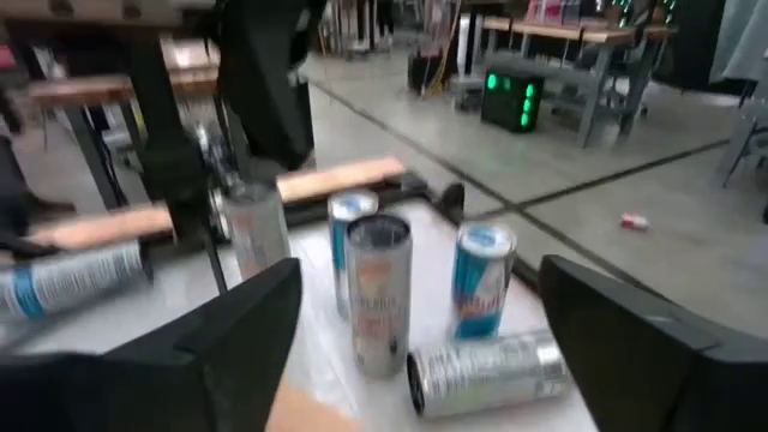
Under 20 centimeters from my fingertips to the silver canned beverage near (486, 241)? Write 1 for yes and 0 for no.
0
Under 10 centimeters from my fingertips to the can near (377, 245)? Write 1 for yes and 0 for no.
0
